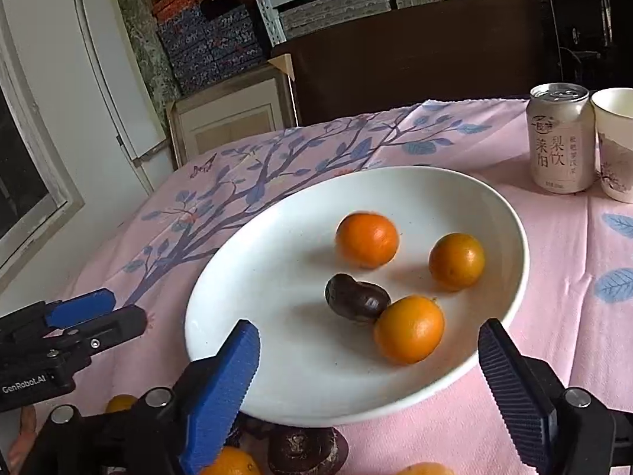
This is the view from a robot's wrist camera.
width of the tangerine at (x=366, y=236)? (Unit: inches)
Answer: That'd be about 1.8 inches.
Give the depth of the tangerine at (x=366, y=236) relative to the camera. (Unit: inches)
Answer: 10.2 inches.
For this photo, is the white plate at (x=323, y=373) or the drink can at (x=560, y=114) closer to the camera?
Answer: That's the white plate.
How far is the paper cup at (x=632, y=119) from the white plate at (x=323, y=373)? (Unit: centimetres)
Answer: Straight line: 28.0 centimetres.
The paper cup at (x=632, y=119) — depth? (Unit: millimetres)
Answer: 208 millimetres.
